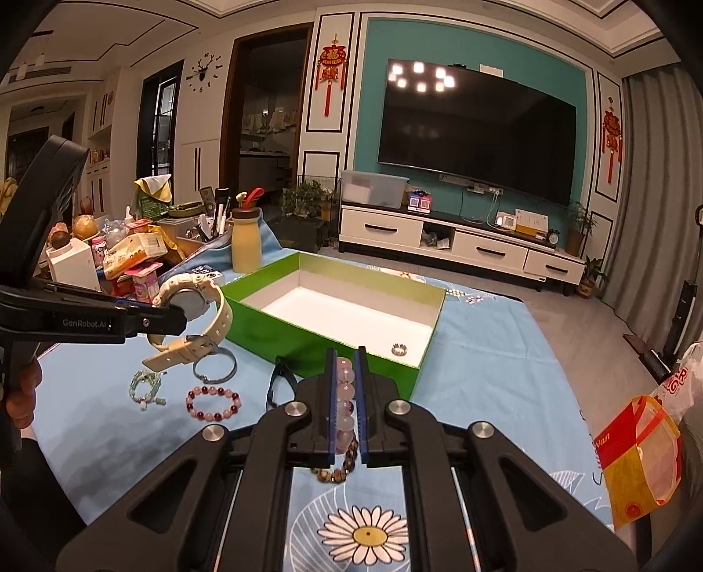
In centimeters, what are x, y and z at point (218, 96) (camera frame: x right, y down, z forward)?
(-133.7, -196.8, 206.2)

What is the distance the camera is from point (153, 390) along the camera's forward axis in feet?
0.789

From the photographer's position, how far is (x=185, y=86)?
6.815 ft

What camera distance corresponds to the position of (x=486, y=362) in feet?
1.168

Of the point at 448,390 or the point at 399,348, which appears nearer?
the point at 448,390

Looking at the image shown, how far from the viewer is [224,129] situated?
2.219m

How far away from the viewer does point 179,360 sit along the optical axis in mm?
150

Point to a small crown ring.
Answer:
(398,350)

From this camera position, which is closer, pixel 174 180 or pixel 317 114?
pixel 317 114

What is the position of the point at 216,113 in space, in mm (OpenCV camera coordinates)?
(-1355, -1793, 2147)

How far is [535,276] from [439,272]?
805mm

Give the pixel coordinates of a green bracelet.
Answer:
(144, 386)

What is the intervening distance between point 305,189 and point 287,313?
1.814 m

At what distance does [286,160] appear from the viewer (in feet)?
12.254

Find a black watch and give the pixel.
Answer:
(276, 383)

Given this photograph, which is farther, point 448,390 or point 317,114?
point 317,114

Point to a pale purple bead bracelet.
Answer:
(344, 397)

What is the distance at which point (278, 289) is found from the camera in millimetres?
471

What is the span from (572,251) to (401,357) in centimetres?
232.5

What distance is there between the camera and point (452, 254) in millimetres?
1878

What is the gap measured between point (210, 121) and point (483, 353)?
3.079m

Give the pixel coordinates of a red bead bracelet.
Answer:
[212, 402]
